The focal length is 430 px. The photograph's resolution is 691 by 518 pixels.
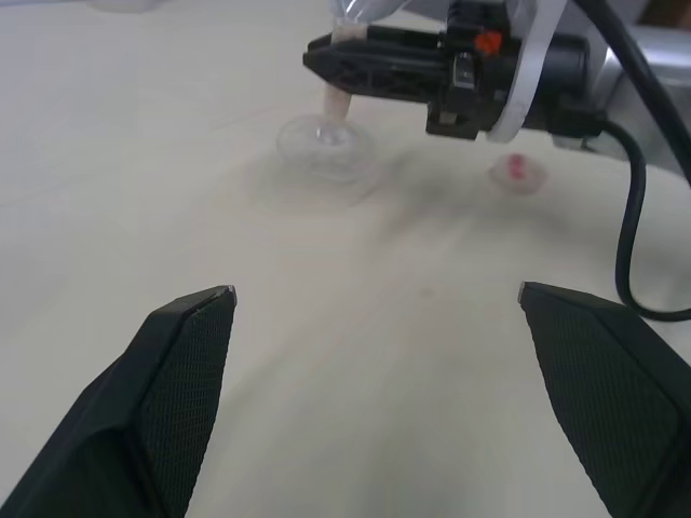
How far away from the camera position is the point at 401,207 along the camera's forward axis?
0.299 meters

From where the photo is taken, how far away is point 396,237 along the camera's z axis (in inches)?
10.85

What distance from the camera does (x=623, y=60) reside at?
0.530 feet

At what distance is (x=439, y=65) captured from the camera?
199mm

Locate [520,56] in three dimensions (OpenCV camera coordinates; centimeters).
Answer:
(7.6, -8.9, 18.3)

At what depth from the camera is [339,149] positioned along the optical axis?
13.16 inches

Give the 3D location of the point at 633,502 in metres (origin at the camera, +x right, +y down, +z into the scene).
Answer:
(0.044, 0.037, 0.065)

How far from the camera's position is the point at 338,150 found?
0.333 meters

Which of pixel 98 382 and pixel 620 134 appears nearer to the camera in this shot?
pixel 98 382

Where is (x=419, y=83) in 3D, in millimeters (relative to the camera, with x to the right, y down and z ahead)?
(35, -86, 205)

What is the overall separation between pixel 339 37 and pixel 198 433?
19.3cm

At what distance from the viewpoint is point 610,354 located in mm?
70

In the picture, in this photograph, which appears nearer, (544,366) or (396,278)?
(544,366)

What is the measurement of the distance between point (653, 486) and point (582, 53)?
193mm

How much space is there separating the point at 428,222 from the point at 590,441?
0.224m

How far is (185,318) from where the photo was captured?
7.6cm

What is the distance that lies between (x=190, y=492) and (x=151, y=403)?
0.072ft

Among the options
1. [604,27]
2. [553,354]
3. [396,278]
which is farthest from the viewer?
[396,278]

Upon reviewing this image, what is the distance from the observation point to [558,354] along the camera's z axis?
0.283ft

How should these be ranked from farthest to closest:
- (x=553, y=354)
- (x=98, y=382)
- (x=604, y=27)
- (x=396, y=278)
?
(x=396, y=278) > (x=604, y=27) > (x=553, y=354) > (x=98, y=382)

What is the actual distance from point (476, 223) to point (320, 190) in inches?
4.41
